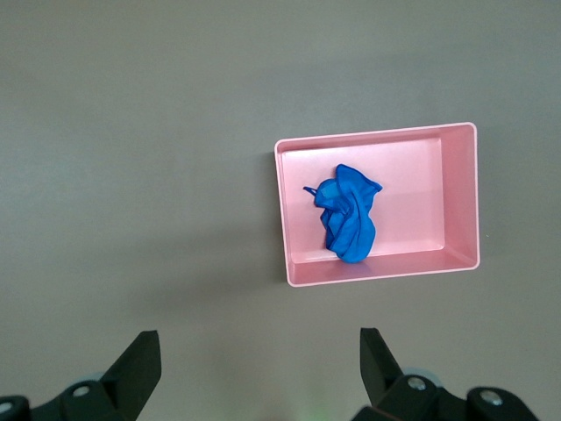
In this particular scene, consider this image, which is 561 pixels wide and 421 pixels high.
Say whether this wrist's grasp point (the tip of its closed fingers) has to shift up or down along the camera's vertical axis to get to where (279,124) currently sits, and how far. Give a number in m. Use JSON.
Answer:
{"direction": "up", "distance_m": 0.221}

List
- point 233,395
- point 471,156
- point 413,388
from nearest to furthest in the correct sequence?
point 413,388 → point 471,156 → point 233,395

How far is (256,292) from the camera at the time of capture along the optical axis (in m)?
0.67

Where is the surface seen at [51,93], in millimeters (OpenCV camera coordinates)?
(-427, -218, 619)

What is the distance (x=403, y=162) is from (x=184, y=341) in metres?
0.56

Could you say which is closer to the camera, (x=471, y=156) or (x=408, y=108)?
(x=471, y=156)

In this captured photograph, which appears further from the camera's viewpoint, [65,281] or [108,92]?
[65,281]

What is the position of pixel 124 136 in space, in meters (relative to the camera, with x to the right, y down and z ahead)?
(-0.294, -0.141, 0.629)

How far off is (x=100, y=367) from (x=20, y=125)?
49.5 cm

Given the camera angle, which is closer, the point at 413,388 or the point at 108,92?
the point at 413,388

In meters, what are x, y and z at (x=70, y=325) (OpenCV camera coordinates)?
(-0.428, 0.230, 0.677)

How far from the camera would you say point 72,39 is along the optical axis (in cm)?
60.6

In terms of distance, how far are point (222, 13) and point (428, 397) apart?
66.2 cm

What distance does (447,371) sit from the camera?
686 millimetres

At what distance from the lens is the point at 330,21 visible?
0.60m

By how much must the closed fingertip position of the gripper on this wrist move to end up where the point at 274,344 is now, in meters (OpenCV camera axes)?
(-0.005, 0.207, 0.517)

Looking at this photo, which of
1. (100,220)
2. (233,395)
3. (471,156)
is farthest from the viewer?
(233,395)

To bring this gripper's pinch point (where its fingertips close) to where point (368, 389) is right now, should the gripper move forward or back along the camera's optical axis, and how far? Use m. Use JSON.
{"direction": "back", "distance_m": 0.029}

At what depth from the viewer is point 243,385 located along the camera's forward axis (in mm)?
693

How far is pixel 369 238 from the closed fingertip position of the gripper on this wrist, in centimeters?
48.4

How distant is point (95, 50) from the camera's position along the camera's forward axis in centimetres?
60.8

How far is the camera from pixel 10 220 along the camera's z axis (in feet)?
2.13

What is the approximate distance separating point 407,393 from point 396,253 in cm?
58.4

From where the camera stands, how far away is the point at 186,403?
27.49 inches

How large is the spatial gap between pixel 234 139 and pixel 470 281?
534 millimetres

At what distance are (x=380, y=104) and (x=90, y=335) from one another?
2.377 feet

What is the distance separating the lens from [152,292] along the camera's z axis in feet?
2.19
